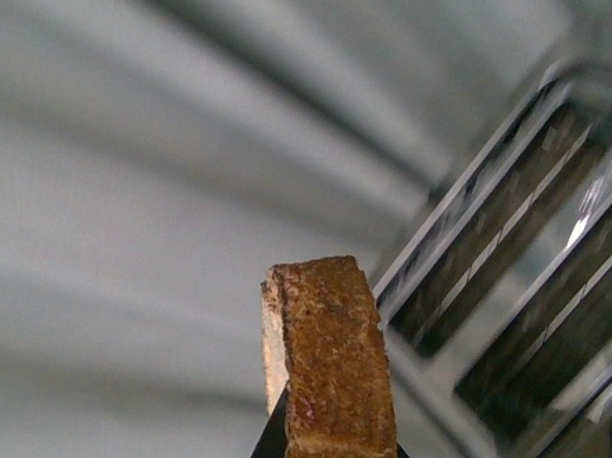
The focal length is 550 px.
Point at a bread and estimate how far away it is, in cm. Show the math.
Location: (325, 344)
Edge pixels: (287, 435), (395, 422)
Size in the image = sqrt((395 - 287)^2 + (435 - 422)^2) = 109 px
True size ≈ 1.4 cm
Depth = focal length * true size / size in the image = 550 * 1.4 / 109 = 7.1 cm
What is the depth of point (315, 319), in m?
0.08
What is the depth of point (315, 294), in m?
0.08
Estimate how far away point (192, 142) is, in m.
0.36
